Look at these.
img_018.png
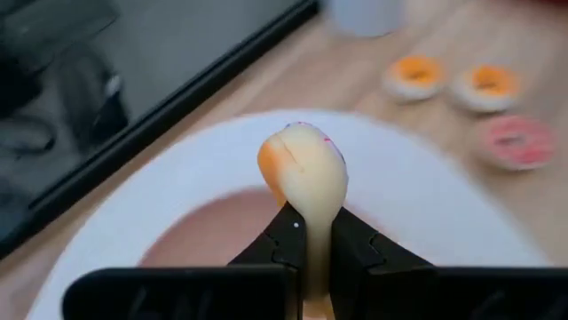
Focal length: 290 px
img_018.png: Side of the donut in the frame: right.
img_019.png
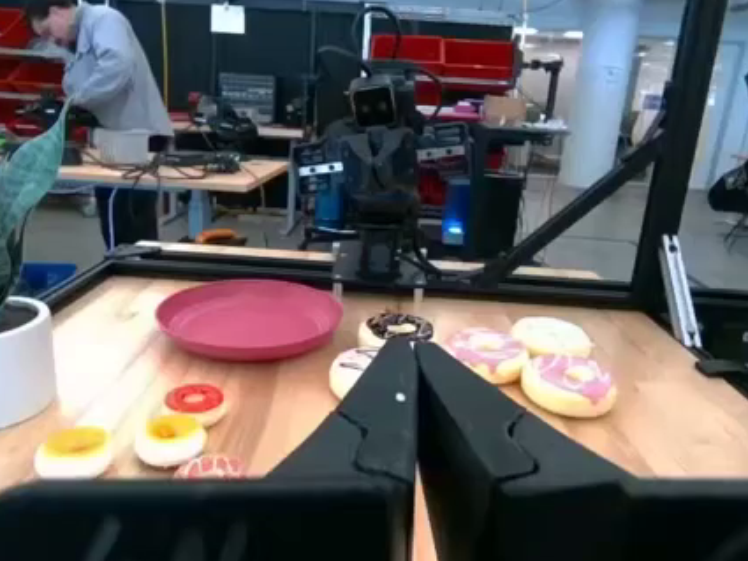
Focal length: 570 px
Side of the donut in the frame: right.
